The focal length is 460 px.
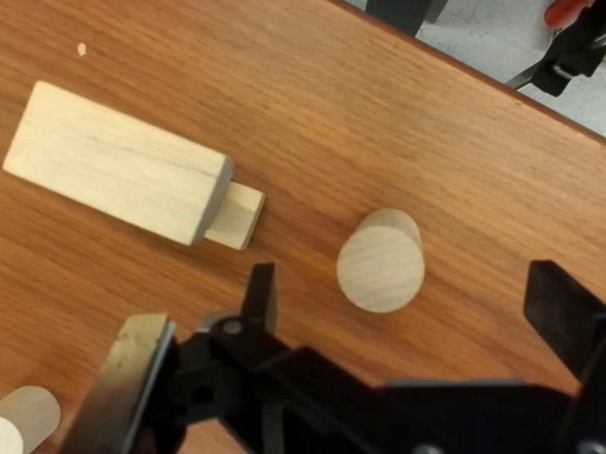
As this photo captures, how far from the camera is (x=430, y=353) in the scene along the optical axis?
242mm

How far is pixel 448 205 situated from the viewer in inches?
9.26

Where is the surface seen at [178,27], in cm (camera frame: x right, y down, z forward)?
(-6.2, -9.9, 23.4)

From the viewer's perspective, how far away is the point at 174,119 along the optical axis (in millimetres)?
239

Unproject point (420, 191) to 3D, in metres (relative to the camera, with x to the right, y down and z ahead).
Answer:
(0.061, -0.018, 0.236)

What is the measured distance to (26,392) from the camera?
0.821ft

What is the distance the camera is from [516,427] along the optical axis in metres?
0.082

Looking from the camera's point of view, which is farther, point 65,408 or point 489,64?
point 489,64

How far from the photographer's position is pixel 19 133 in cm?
14.4

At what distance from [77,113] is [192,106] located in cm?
9.7

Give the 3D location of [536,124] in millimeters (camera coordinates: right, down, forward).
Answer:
(117, -52, 228)

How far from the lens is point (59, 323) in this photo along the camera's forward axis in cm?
25.6

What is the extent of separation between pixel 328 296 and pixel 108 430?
0.551 ft

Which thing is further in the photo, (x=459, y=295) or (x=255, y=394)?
(x=459, y=295)

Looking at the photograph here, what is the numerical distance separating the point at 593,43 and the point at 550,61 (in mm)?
41

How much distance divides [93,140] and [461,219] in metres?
0.173

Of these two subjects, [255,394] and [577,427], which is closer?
[577,427]

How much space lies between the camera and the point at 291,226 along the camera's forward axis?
0.242 metres

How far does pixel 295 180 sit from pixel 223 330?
137 millimetres

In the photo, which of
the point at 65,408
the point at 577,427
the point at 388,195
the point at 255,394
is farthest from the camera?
the point at 65,408

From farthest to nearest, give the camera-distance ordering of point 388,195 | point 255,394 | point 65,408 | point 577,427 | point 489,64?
point 489,64
point 65,408
point 388,195
point 255,394
point 577,427

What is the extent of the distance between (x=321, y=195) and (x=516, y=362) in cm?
13.5

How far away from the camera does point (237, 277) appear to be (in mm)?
246
